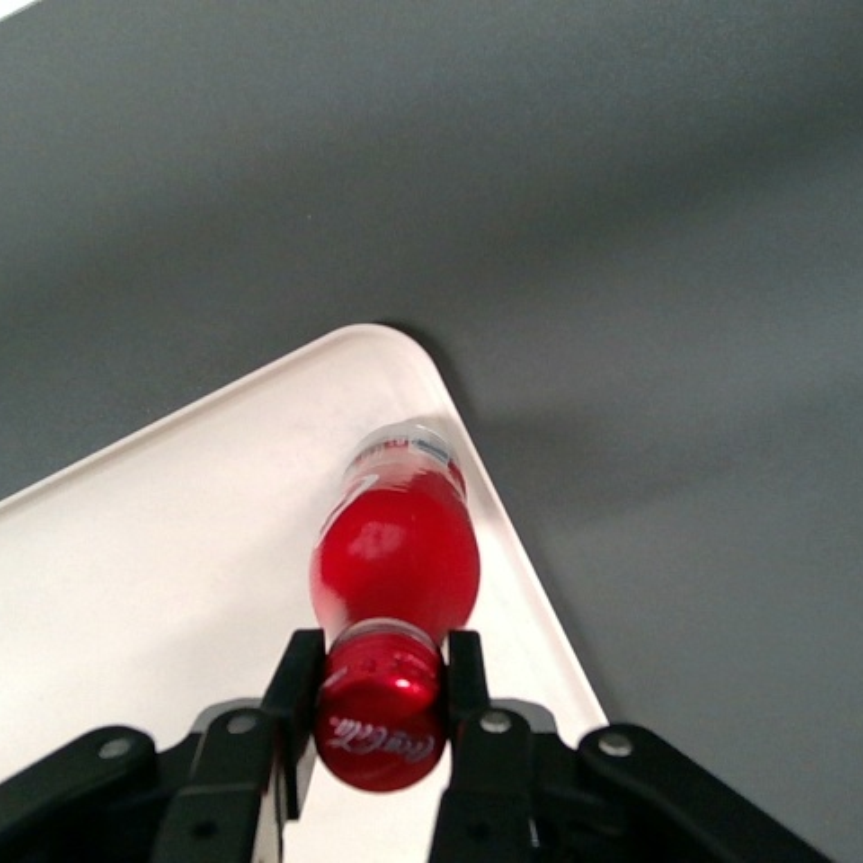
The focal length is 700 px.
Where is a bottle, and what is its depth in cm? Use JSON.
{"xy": [394, 576], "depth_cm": 17.2}
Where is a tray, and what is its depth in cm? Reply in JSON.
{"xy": [130, 592], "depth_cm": 33.1}
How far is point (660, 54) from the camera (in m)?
0.293
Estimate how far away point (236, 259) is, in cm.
31.0
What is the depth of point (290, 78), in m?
0.299
